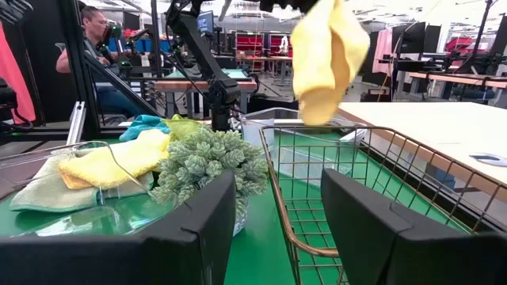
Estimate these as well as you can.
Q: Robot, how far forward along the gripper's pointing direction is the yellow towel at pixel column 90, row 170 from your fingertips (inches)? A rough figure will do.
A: About 11 inches
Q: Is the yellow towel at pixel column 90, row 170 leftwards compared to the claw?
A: Yes
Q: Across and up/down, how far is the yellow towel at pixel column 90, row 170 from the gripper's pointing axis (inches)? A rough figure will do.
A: Left by 11 inches; down by 5 inches
